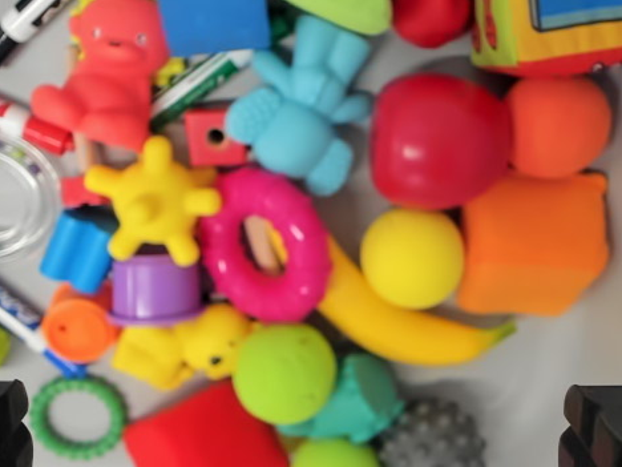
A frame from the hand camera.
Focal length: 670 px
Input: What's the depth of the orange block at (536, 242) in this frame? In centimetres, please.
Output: 38.4 centimetres
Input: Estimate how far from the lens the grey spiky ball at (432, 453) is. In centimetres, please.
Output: 41.0 centimetres
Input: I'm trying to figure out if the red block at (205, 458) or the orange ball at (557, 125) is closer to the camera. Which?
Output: the orange ball
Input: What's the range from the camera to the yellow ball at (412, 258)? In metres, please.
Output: 0.376 metres
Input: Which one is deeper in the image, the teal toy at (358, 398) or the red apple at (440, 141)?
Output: the teal toy
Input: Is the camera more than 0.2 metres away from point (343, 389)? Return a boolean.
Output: true
